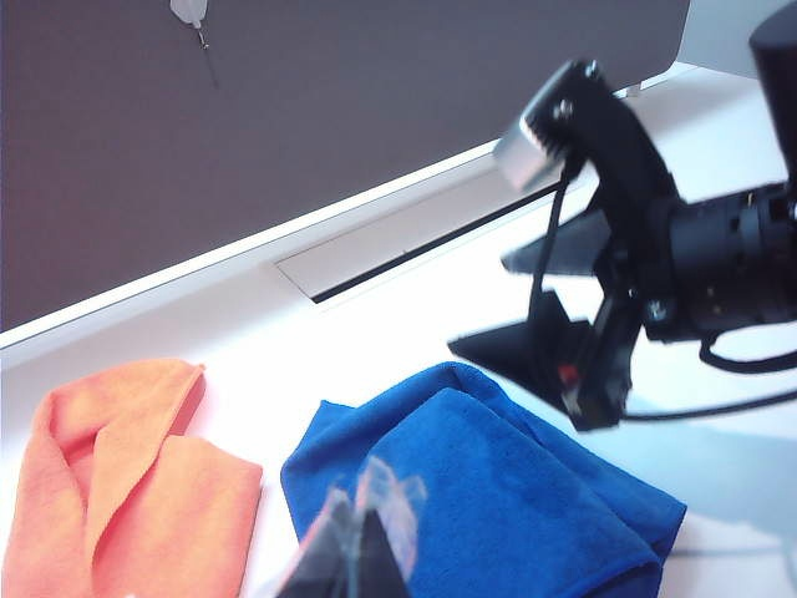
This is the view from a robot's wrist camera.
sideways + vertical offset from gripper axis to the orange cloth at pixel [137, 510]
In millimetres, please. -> The alignment correction needed for the orange cloth at pixel [137, 510] in the gripper's frame is 167 millimetres to the left and 216 millimetres down.
